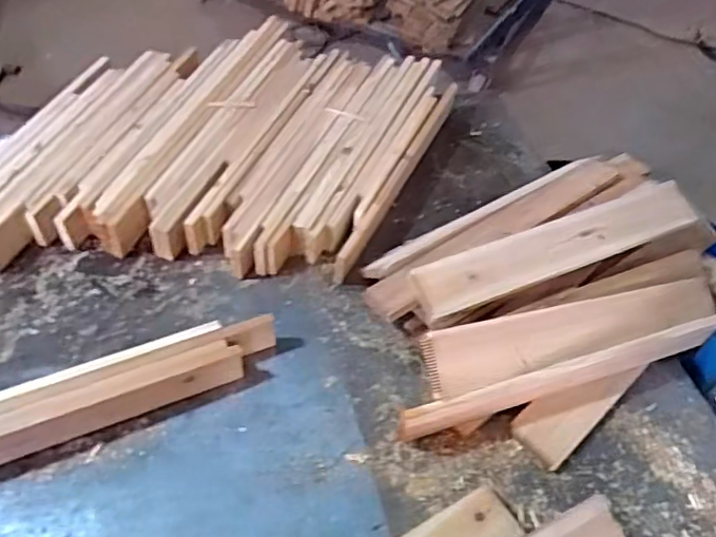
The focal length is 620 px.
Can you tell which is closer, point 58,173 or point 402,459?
point 402,459

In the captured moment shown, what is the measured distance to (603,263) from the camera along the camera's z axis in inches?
35.89

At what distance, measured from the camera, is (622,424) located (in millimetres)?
809

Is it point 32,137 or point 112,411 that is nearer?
point 112,411

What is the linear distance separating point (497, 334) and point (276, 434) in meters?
0.303

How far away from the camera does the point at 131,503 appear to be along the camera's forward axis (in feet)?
2.317

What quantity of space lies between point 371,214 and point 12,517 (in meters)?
0.588

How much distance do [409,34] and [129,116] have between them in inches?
55.68

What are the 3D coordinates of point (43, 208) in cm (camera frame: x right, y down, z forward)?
(-45.6, -8.7, 91.1)

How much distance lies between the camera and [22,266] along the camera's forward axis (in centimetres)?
90.0

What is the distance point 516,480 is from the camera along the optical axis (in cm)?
75.6

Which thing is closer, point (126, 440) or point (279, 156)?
point (126, 440)

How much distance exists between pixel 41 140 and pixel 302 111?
1.357 feet

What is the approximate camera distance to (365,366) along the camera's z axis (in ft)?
2.747

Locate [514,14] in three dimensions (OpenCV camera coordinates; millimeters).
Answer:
(501, -816, 1962)

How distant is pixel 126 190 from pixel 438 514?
0.630m

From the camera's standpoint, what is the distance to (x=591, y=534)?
0.679 metres

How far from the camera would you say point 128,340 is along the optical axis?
82.5 centimetres

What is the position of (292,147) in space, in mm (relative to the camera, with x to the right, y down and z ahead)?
(-108, -201, 1025)

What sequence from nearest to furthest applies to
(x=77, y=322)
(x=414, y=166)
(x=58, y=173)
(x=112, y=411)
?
(x=112, y=411) < (x=77, y=322) < (x=58, y=173) < (x=414, y=166)

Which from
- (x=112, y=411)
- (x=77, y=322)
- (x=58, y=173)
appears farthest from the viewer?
(x=58, y=173)

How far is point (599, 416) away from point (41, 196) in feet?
2.744

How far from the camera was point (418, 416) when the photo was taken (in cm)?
71.7
